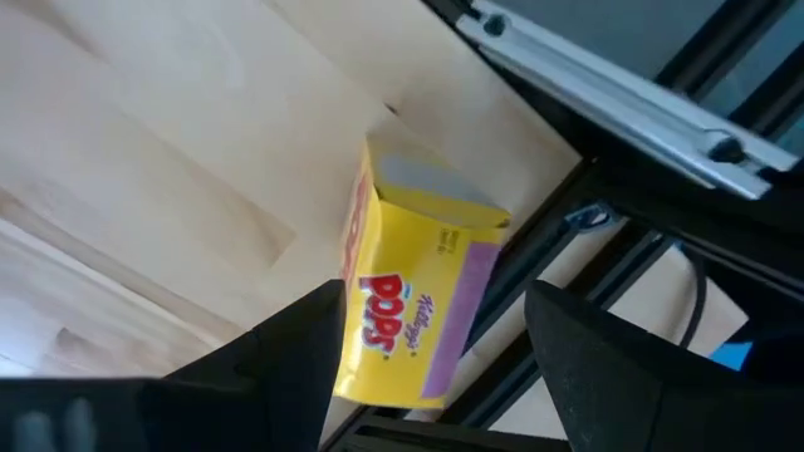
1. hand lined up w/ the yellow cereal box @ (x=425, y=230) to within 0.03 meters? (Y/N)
Y
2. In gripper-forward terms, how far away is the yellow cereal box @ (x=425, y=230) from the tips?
11 millimeters
